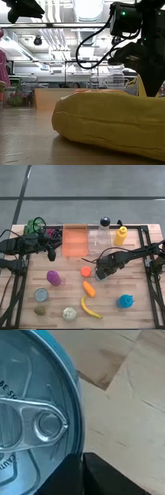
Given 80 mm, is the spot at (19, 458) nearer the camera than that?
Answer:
no
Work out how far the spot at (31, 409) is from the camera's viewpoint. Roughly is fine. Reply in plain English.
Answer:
Depth: 116 mm.
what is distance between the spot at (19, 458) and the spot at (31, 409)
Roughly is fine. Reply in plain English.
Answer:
I get 22 mm.
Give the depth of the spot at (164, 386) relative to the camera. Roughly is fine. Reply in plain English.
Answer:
It's 134 mm away.
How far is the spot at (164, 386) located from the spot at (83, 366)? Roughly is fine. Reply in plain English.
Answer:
They're about 36 mm apart.
